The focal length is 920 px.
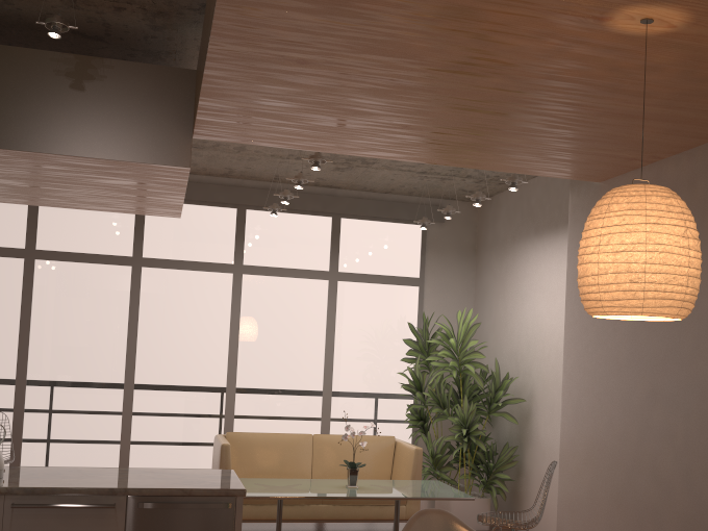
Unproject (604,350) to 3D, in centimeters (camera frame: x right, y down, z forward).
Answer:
(157, 53, 567)

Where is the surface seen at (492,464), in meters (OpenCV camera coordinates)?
(1.29, 1.86, 8.43)

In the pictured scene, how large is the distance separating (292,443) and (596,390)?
3.60 meters

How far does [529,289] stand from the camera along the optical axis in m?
8.77

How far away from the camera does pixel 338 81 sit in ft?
13.5

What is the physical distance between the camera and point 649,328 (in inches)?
203

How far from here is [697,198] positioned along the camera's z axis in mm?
4794

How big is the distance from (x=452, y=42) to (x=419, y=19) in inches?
9.9

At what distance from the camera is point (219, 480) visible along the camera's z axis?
4854mm

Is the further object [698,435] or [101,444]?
[101,444]

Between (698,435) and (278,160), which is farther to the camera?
(278,160)

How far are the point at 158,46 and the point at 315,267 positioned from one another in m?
4.53

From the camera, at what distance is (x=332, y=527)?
8.42 m

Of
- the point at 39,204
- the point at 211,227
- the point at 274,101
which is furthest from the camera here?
the point at 211,227

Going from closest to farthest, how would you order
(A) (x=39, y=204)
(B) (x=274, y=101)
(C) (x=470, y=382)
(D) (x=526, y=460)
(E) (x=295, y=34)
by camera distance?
(E) (x=295, y=34)
(B) (x=274, y=101)
(A) (x=39, y=204)
(D) (x=526, y=460)
(C) (x=470, y=382)

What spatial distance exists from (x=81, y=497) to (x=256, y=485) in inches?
107

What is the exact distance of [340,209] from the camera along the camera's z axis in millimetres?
10043

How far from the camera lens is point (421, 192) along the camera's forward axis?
32.8 ft

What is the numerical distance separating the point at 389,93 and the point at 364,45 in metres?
0.64

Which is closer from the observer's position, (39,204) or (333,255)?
(39,204)

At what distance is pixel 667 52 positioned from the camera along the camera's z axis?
345cm

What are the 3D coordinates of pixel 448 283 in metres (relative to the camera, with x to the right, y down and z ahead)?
(1.06, 0.21, 10.28)

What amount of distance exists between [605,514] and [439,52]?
127 inches
